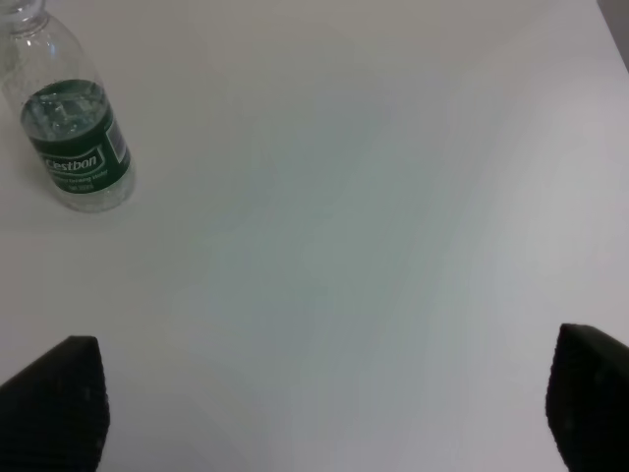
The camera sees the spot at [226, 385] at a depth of 35.5 centimetres.
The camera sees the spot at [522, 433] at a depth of 34.5 centimetres.
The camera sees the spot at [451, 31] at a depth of 57.9 centimetres.
